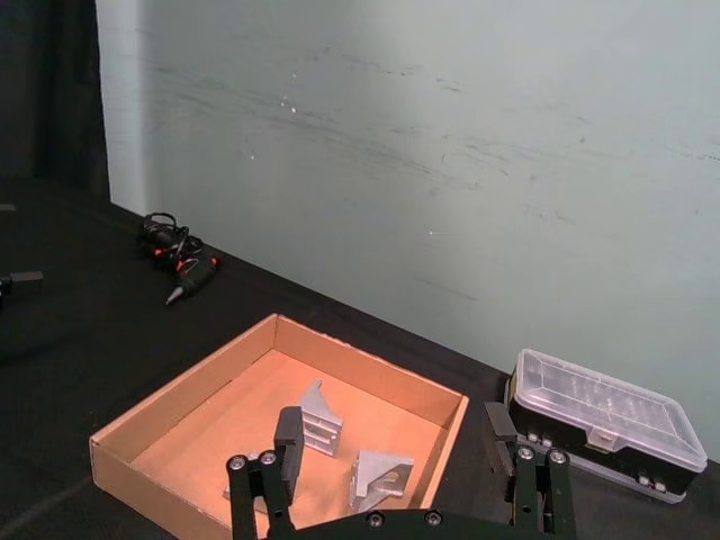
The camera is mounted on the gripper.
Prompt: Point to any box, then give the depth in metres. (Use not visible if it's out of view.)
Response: (169, 411), 0.326 m

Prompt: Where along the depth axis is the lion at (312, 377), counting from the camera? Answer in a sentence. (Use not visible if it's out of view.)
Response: not visible

